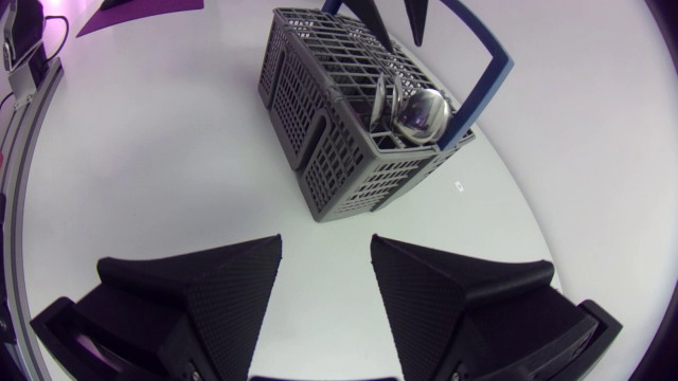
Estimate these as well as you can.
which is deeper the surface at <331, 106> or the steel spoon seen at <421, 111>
The surface at <331, 106> is farther.
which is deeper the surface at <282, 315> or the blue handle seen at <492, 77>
The surface at <282, 315> is farther.
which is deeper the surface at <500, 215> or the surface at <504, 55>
The surface at <500, 215> is farther.
